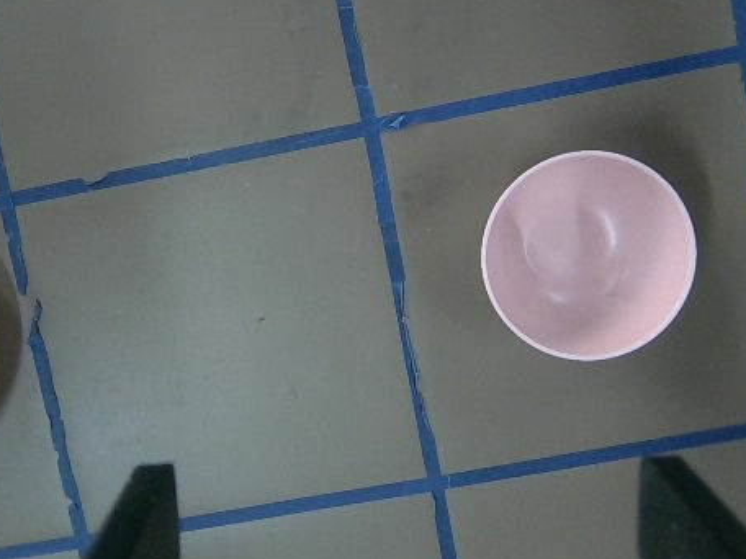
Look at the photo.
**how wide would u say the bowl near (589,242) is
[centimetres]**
Maybe 11.8 centimetres.

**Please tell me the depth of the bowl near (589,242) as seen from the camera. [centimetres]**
About 46.5 centimetres from the camera.

